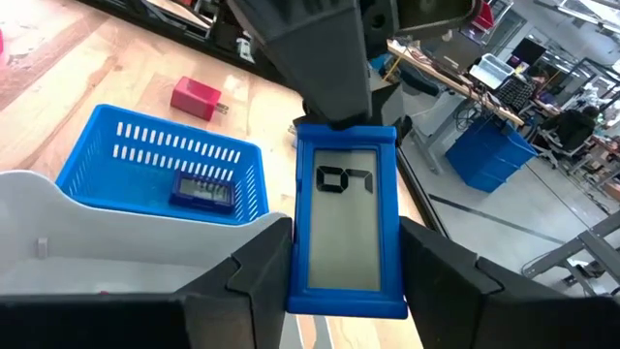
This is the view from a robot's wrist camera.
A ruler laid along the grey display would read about 42mm.
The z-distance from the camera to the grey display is 94mm.
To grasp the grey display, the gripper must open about 20mm.
